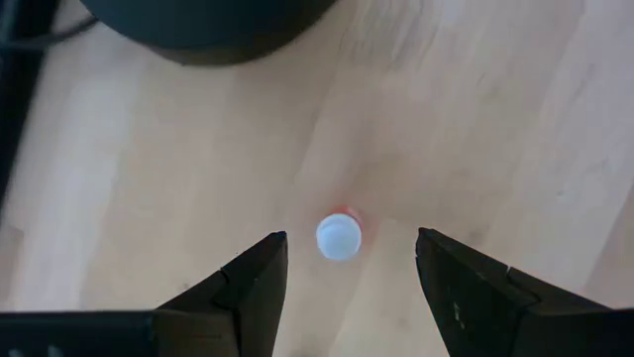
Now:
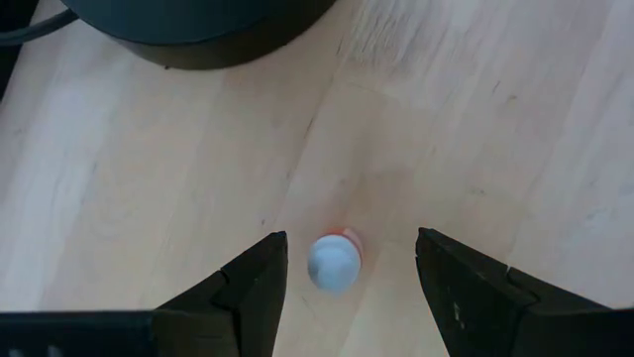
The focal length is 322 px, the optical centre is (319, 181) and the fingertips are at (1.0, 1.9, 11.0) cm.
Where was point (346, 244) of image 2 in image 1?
[349, 221]
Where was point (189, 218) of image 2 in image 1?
[208, 206]
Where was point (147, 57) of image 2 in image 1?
[165, 55]
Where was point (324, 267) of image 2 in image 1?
[329, 241]
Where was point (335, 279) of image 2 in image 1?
[339, 250]
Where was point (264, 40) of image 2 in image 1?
[272, 40]
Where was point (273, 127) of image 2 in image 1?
[282, 119]
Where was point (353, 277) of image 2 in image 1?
[355, 249]
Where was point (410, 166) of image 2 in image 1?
[406, 151]
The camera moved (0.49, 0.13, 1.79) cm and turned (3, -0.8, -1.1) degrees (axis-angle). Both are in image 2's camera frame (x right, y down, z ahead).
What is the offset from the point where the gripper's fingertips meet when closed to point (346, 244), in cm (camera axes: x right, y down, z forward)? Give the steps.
In image 1: (349, 221)
Lens distortion: small
Corrected for the turn = (349, 221) rotated by (-3, 0.8, 1.1) degrees = (353, 239)
Shift in x = 353 - 346 = 7 px, too small to triangulate
Estimated depth ~ 10.2 cm
Right of the camera = (x - centre x) * depth / focal length = (346 - 319) * 10.2 / 322 = 0.9 cm
Down from the camera = (y - centre y) * depth / focal length = (244 - 181) * 10.2 / 322 = 2.0 cm
From the fingertips = (right, down, depth) - fingertips = (0.9, 2.0, 10.2) - (1.0, 1.9, 11.0) = (-0.1, 0.1, -0.8) cm
Between the fingers? yes
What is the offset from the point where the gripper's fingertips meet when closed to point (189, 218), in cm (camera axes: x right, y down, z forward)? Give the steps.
In image 1: (208, 206)
Lens distortion: small
Corrected for the turn = (208, 206) rotated by (-3, 0.8, 1.1) degrees = (212, 221)
Shift in x = 212 - 189 = 23 px
Pixels from centre = 212 - 319 = -107 px
Depth = (focal length * move right - pixels from centre * move ahead) / shift = (322 * 0.49 - (-107) * 1.79) / 23 = (157.78 - (-191.53)) / 23 = 349.31 / 23 = 15.2 cm
Right of the camera = (x - centre x) * depth / focal length = (189 - 319) * 15.2 / 322 = -6.1 cm
Down from the camera = (y - centre y) * depth / focal length = (218 - 181) * 15.2 / 322 = 1.7 cm
From the fingertips = (right, down, depth) - fingertips = (-6.1, 1.7, 15.2) - (1.0, 1.9, 11.0) = (-7.1, -0.2, 4.2) cm
Between the fingers? no
